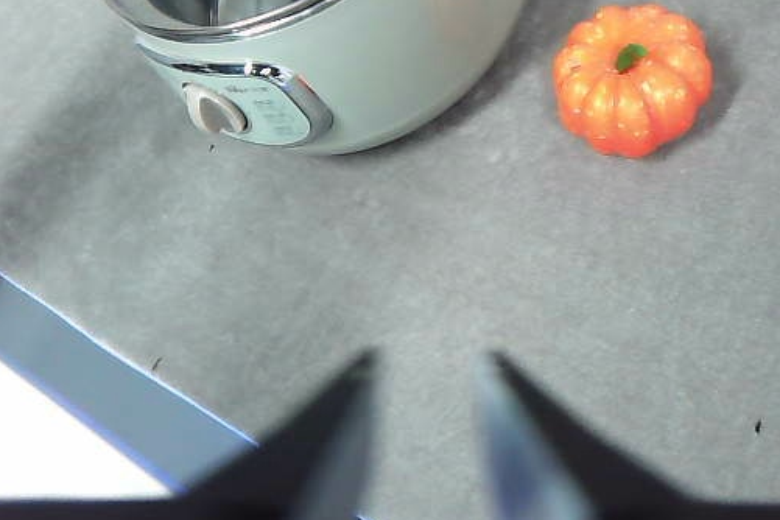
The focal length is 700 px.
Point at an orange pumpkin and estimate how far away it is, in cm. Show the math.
Position in the image: (631, 67)
Opposite edges: (555, 84), (712, 78)
Size in pixels = sqrt((712 - 555)**2 + (84 - 78)**2) = 157 px
Actual size ~ 8.0 cm
Distance from the camera = focal length * actual size / size in pixels = 700 * 8.0 / 157 = 35.7 cm
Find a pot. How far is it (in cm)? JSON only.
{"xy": [319, 0], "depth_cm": 33.2}
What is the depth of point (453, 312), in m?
0.393
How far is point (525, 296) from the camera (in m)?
0.383
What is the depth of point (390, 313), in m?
0.406
